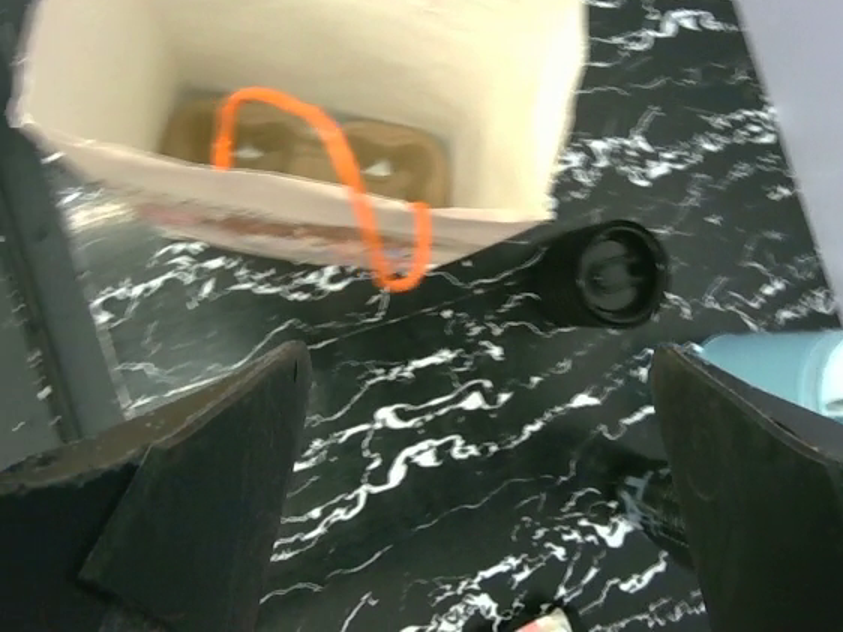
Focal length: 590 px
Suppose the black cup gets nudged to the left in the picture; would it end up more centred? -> yes
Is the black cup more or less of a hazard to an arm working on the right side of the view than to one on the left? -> more
